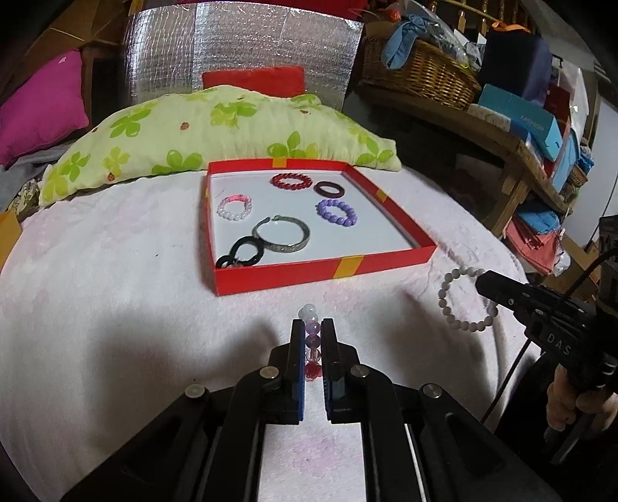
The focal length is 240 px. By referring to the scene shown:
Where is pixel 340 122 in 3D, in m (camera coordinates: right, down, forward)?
(0.077, -0.344, 0.493)

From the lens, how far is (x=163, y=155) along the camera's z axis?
1.125 ft

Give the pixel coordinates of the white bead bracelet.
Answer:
(466,299)

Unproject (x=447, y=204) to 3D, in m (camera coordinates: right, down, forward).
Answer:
(0.348, -0.150, 0.506)

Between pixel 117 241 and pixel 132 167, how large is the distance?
0.21m

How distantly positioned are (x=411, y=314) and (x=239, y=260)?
0.18 m

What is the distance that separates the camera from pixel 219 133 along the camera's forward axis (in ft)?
1.24

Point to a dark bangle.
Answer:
(329, 189)

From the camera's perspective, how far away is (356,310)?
0.708 feet

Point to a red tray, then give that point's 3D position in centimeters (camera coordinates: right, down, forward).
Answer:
(328, 270), at (1.9, 0.5, 22.5)

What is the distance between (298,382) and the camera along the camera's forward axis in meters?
0.08

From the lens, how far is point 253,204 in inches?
12.28

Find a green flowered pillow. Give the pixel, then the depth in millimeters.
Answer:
(216, 127), 376 millimeters

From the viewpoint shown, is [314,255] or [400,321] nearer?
[400,321]

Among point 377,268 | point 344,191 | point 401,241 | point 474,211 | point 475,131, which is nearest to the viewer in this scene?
point 377,268

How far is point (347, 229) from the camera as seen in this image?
0.31m

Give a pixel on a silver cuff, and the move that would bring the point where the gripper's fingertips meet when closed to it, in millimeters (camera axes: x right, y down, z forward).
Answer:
(281, 239), offset (-31, -64, 135)

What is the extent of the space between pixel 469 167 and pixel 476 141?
1.081 ft

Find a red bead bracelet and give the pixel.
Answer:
(292, 181)

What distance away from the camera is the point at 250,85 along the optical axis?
2.302 ft

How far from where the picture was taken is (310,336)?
123mm

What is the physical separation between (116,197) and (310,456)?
44.4 centimetres

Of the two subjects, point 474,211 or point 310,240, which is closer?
point 310,240
